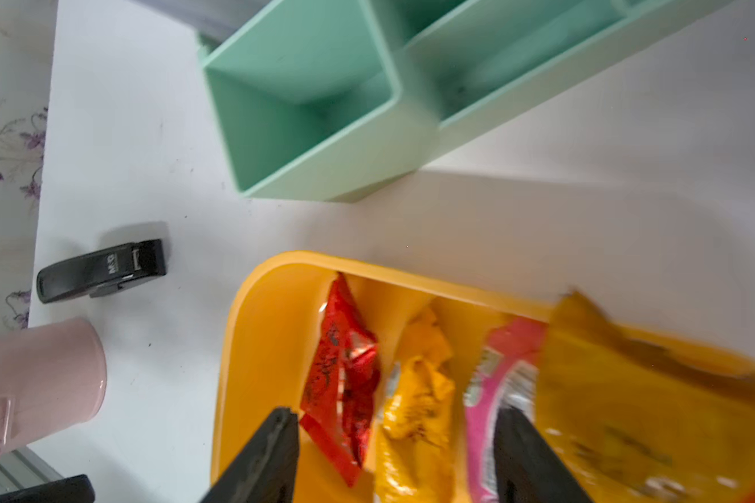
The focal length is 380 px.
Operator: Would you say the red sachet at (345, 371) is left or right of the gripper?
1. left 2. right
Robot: 1.
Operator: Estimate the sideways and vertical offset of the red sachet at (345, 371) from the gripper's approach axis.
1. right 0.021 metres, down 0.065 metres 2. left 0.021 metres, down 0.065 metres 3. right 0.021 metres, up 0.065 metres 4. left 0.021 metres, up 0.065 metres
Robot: 2.
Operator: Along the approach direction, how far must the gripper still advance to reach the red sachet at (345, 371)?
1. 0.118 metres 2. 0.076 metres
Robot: 2.
